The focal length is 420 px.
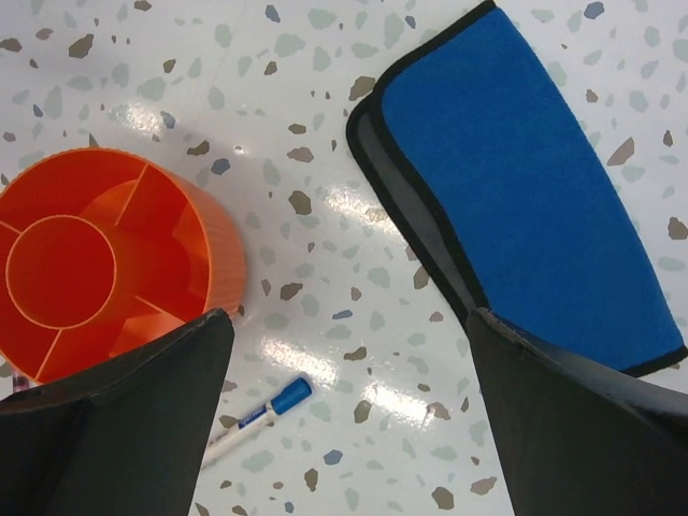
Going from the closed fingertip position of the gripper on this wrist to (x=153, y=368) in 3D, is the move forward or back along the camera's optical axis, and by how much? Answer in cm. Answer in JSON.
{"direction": "back", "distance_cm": 5.8}

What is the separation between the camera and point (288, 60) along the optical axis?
1.091 ft

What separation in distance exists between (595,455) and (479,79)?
306 millimetres

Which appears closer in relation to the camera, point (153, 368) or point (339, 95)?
point (153, 368)

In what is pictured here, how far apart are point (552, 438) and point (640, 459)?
2.7 centimetres

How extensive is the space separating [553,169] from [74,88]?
0.39 m

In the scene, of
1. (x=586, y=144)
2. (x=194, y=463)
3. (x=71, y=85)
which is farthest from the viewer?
(x=71, y=85)

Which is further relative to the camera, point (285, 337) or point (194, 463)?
point (285, 337)

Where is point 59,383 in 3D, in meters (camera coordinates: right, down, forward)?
(-0.058, 0.024, 0.083)

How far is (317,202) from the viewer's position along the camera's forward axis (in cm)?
33.7

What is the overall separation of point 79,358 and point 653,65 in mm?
467

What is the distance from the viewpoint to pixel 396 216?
33.3 centimetres

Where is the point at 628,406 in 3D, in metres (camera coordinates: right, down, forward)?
(0.042, 0.021, 0.063)

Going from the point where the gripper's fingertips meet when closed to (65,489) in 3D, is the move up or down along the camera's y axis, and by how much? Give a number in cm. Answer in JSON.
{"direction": "down", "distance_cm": 1.8}

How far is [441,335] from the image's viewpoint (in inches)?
13.33

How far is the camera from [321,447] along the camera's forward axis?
1.136 feet

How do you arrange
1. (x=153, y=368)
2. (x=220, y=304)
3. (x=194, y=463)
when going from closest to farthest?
1. (x=153, y=368)
2. (x=194, y=463)
3. (x=220, y=304)

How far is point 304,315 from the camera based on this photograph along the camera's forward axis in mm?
342

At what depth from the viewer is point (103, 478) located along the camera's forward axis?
0.241 ft

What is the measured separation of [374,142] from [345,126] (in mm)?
27

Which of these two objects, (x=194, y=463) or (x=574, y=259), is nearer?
(x=194, y=463)

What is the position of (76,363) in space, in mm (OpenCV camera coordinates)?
(-180, 65, 273)

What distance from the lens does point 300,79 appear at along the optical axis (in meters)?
0.33

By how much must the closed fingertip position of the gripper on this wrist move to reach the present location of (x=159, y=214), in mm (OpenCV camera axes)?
(-130, -52, 137)

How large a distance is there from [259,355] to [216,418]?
65mm

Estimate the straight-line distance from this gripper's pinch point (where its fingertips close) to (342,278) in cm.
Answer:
19.0

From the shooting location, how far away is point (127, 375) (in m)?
0.09
